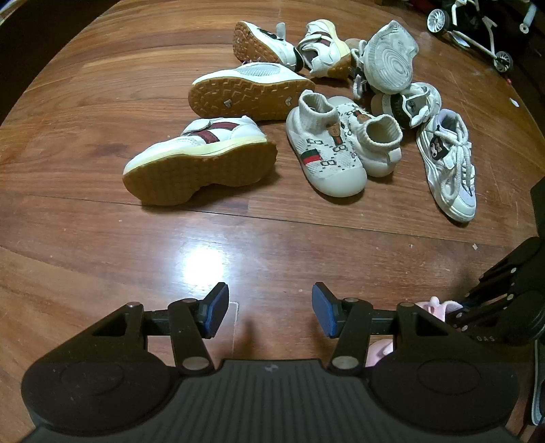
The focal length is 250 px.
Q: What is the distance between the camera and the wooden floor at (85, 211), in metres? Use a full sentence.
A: Seen from the camera, the wooden floor at (85, 211) lies at a depth of 0.263 m.
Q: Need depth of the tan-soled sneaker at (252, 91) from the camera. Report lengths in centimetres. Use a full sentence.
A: The estimated depth of the tan-soled sneaker at (252, 91) from the camera is 27.7 cm.
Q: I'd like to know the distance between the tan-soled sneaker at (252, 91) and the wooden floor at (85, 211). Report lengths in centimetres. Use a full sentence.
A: The wooden floor at (85, 211) lies at a distance from the tan-soled sneaker at (252, 91) of about 25.8 cm.
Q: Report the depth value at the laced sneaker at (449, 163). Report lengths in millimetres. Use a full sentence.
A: The depth of the laced sneaker at (449, 163) is 257 mm.
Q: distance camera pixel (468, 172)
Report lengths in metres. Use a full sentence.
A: Pixel (468, 172) sits 0.252 m from the camera.
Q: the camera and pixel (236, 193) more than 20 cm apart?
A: Yes.
